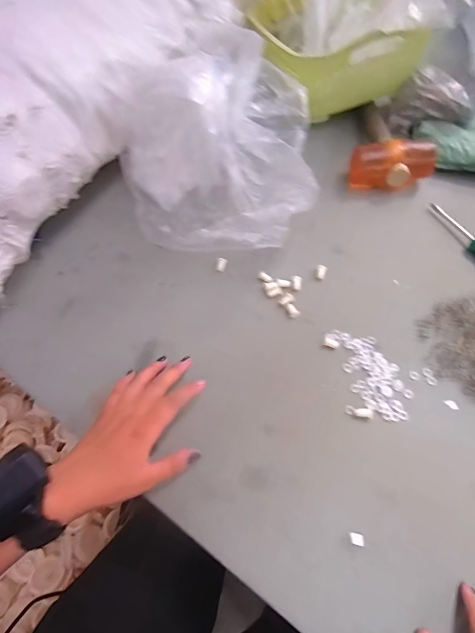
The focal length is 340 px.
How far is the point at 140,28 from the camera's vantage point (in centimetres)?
41.5

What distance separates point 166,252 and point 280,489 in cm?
30.7

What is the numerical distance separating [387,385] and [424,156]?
1.102ft

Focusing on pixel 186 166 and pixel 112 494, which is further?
pixel 186 166

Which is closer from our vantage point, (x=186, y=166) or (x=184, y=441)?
(x=184, y=441)

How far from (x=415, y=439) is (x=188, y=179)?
0.415 meters

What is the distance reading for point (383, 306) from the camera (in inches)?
16.38

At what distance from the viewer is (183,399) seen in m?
0.327

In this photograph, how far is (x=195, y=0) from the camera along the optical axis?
18.14 inches

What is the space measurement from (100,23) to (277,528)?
22.16 inches

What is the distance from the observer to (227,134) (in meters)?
0.403

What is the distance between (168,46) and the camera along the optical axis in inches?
17.57

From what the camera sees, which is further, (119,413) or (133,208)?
(133,208)

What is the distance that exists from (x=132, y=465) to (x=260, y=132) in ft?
1.305

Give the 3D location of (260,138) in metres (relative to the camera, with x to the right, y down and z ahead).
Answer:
(0.028, -0.219, 0.416)

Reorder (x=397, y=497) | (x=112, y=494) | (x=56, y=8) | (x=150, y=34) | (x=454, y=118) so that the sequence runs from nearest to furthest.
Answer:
(x=112, y=494)
(x=397, y=497)
(x=56, y=8)
(x=150, y=34)
(x=454, y=118)

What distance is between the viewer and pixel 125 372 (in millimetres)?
371

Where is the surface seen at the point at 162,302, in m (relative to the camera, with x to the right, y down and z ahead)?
(-0.092, -0.017, 0.413)

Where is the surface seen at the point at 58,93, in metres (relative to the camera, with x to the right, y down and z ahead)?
(-0.193, -0.240, 0.365)

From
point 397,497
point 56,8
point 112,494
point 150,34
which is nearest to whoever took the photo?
point 112,494

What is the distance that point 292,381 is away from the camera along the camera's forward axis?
14.53 inches

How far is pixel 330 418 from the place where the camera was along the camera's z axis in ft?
1.154

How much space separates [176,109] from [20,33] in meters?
0.163
